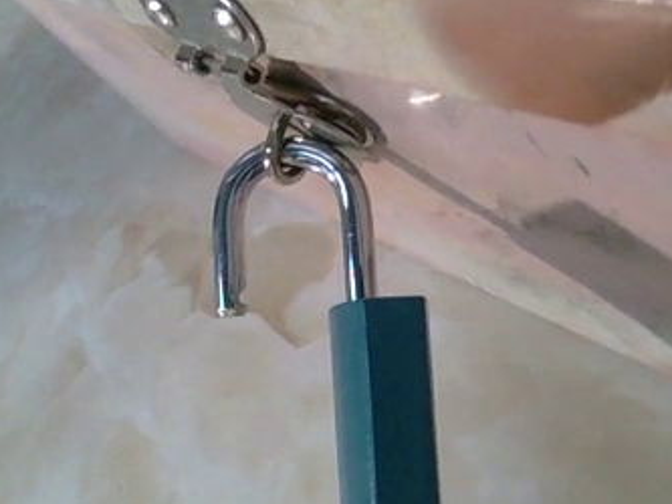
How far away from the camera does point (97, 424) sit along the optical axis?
7.24 inches

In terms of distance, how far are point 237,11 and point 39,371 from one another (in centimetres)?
14.8

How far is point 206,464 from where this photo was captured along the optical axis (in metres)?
0.160

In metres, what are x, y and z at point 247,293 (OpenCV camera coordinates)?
(-0.020, 0.009, 0.179)

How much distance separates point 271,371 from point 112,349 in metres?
0.052

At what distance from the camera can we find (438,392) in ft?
0.457

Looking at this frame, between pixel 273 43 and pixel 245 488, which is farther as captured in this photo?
pixel 245 488

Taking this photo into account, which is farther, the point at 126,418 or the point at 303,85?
the point at 126,418

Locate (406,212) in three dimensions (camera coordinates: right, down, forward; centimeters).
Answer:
(1.2, -0.7, 13.2)

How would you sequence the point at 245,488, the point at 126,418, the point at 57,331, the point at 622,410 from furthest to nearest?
the point at 57,331 > the point at 126,418 > the point at 245,488 > the point at 622,410

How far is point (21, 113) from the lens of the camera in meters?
0.296

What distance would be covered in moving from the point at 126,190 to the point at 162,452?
0.088m

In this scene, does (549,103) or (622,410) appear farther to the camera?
(622,410)

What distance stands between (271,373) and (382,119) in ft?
0.253

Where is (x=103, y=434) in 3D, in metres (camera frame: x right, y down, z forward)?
(-0.052, 0.041, 0.181)

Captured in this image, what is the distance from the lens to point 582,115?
2.44 inches

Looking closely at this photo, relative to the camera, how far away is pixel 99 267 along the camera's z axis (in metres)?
0.217

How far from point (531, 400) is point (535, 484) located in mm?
14

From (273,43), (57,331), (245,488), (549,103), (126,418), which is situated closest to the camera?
(549,103)

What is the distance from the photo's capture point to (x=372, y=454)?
8.6 cm

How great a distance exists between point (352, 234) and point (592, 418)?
0.170ft

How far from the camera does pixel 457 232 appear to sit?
0.408 ft

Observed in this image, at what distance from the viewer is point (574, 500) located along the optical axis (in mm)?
117
